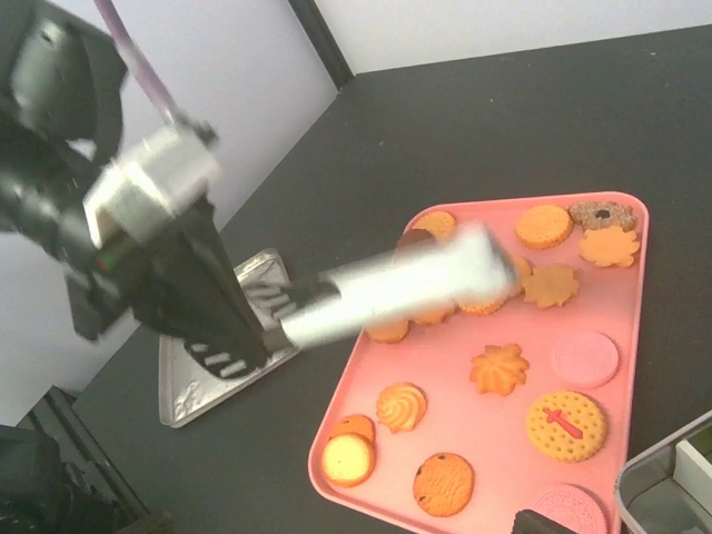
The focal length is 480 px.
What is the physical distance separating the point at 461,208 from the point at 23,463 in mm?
444

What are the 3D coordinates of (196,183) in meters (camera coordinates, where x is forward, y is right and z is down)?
(0.207, -0.070, -0.037)

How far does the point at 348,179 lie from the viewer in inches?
25.72

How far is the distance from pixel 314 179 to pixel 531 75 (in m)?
0.316

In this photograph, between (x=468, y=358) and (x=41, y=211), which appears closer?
(x=41, y=211)

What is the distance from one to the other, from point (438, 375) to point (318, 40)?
70.6cm

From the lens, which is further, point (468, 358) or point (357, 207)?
point (357, 207)

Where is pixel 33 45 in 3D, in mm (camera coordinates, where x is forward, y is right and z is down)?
(232, -161, -111)

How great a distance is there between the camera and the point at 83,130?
24.8 centimetres

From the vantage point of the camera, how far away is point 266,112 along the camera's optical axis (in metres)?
0.842

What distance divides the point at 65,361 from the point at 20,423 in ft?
0.323

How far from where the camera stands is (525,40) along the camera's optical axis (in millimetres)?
679

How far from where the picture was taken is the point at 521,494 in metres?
0.307

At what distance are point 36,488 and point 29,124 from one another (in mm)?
273

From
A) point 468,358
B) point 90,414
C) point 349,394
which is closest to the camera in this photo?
point 468,358

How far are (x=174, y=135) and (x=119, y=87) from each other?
8.0 cm

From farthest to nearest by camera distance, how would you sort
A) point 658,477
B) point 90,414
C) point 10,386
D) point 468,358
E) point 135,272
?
point 10,386
point 90,414
point 468,358
point 658,477
point 135,272

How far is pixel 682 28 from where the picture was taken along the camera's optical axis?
0.553 metres

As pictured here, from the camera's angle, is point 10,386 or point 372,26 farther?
point 372,26

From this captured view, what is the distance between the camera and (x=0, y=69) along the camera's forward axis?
232 millimetres

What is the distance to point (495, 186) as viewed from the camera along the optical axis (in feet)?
1.668

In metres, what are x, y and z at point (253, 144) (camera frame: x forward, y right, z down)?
(0.834, -0.180, -0.214)

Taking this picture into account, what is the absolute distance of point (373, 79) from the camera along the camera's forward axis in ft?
2.731
